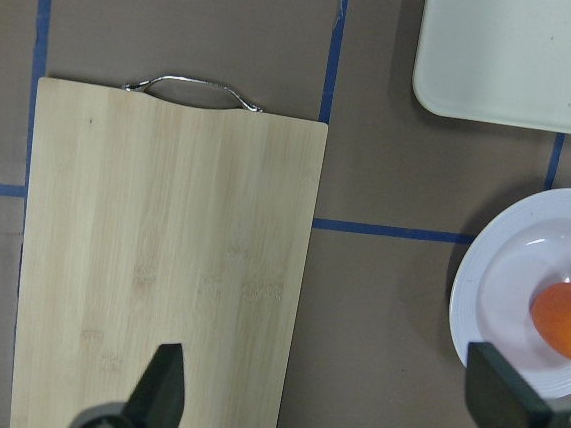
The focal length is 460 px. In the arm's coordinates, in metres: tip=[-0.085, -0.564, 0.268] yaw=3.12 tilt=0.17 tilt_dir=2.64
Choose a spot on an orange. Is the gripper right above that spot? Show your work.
Orange: pixel (567, 310)
Going straight down, the gripper lands at: (256, 203)
Offset right in the image ≈ 0.292 m
Offset up in the image ≈ -0.110 m
Image right, in the arm's axes = (cos(yaw), sin(yaw)) = (cos(3.12), sin(3.12)) = (-1.000, 0.022)
Image up, in the arm's axes = (-sin(yaw), cos(yaw)) = (-0.022, -1.000)
Move = offset right × image right + offset up × image up = 0.292 × (-1.000, 0.022) + (-0.110) × (-0.022, -1.000) = (-0.290, 0.116) m
Target = tip + move = (-0.085, -0.564) + (-0.290, 0.116) = (-0.375, -0.448) m
Distance to move = √((-0.290)² + 0.116²) = 0.312 m
Lined up (within 0.02 m)? 0.312 ≥ 0.02, so no
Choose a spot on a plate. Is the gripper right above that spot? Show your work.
Plate: pixel (543, 242)
Going straight down, the gripper lands at: (256, 203)
Offset right in the image ≈ 0.288 m
Offset up in the image ≈ -0.053 m
Image right, in the arm's axes = (cos(yaw), sin(yaw)) = (cos(3.12), sin(3.12)) = (-1.000, 0.022)
Image up, in the arm's axes = (-sin(yaw), cos(yaw)) = (-0.022, -1.000)
Move = offset right × image right + offset up × image up = 0.288 × (-1.000, 0.022) + (-0.053) × (-0.022, -1.000) = (-0.287, 0.059) m
Target = tip + move = (-0.085, -0.564) + (-0.287, 0.059) = (-0.372, -0.505) m
Distance to move = √((-0.287)² + 0.059²) = 0.293 m
Lined up (within 0.02 m)? 0.293 ≥ 0.02, so no
